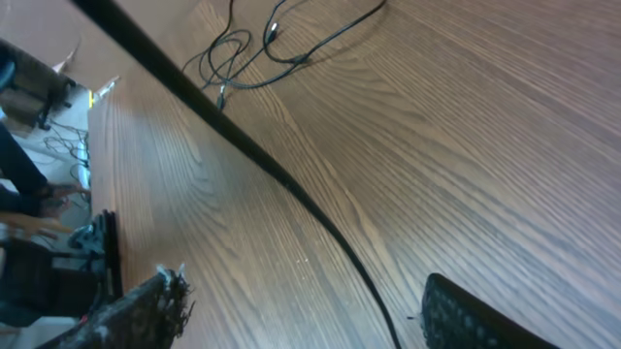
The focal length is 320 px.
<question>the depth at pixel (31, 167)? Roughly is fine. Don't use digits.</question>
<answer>one thousand eight hundred twenty-one millimetres</answer>
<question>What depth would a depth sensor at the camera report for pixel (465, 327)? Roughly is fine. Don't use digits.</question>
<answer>seventy-one millimetres</answer>
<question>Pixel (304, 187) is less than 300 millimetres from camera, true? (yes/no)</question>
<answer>no</answer>
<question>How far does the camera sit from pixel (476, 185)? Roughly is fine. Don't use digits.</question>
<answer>three hundred four millimetres</answer>
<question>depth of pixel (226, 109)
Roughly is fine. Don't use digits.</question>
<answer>five hundred thirty-eight millimetres</answer>
